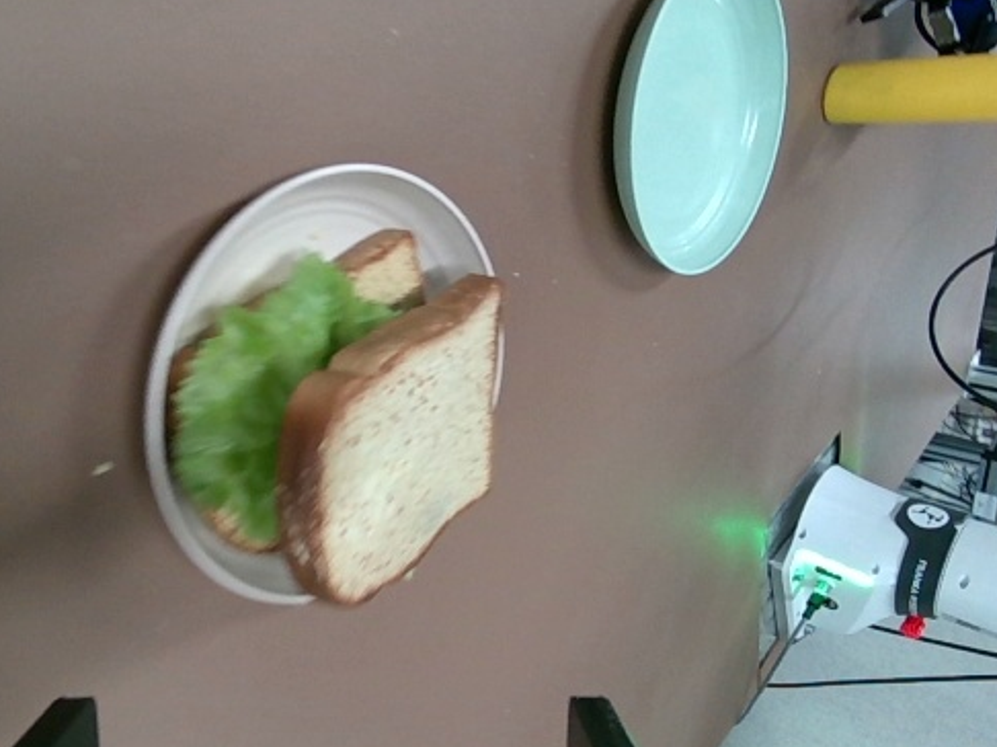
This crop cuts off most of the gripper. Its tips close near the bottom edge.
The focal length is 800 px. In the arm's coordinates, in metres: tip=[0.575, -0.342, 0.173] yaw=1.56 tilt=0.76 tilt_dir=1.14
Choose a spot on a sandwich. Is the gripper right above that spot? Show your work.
Sandwich: at (331, 409)
Spot straight below the gripper: (32, 454)
Gap right in the image ≈ 0.086 m
Gap up in the image ≈ 0.014 m
Image right, in the arm's axes = (cos(yaw), sin(yaw)) = (cos(1.56), sin(1.56)) = (0.011, 1.000)
Image up, in the arm's axes = (-sin(yaw), cos(yaw)) = (-1.000, 0.011)
Move = gap right · image right + gap up · image up = 0.086 · (0.011, 1.000) + 0.014 · (-1.000, 0.011) = (-0.013, 0.086) m
Target = tip + move = (0.575, -0.342) + (-0.013, 0.086) = (0.562, -0.256) m
Length of the move = √((-0.013)² + 0.086²) = 0.087 m
Lined up (within 0.02 m)? 0.087 ≥ 0.02, so no
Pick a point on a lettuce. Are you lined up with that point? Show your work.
Lettuce: at (245, 374)
Spot straight below the gripper: (32, 454)
Gap right in the image ≈ 0.078 m
Gap up in the image ≈ 0.019 m
Image right, in the arm's axes = (cos(yaw), sin(yaw)) = (cos(1.56), sin(1.56)) = (0.011, 1.000)
Image up, in the arm's axes = (-sin(yaw), cos(yaw)) = (-1.000, 0.011)
Move = gap right · image right + gap up · image up = 0.078 · (0.011, 1.000) + 0.019 · (-1.000, 0.011) = (-0.018, 0.078) m
Target = tip + move = (0.575, -0.342) + (-0.018, 0.078) = (0.557, -0.264) m
Length of the move = √((-0.018)² + 0.078²) = 0.080 m
Lined up (within 0.02 m)? 0.080 ≥ 0.02, so no
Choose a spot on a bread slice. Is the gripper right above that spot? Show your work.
Bread slice: at (386, 444)
Spot straight below the gripper: (32, 454)
Gap right in the image ≈ 0.115 m
Gap up in the image ≈ -0.010 m
Image right, in the arm's axes = (cos(yaw), sin(yaw)) = (cos(1.56), sin(1.56)) = (0.011, 1.000)
Image up, in the arm's axes = (-sin(yaw), cos(yaw)) = (-1.000, 0.011)
Move = gap right · image right + gap up · image up = 0.115 · (0.011, 1.000) + (-0.010) · (-1.000, 0.011) = (0.011, 0.115) m
Target = tip + move = (0.575, -0.342) + (0.011, 0.115) = (0.586, -0.227) m
Length of the move = √(0.011² + 0.115²) = 0.116 m
Lined up (within 0.02 m)? 0.116 ≥ 0.02, so no
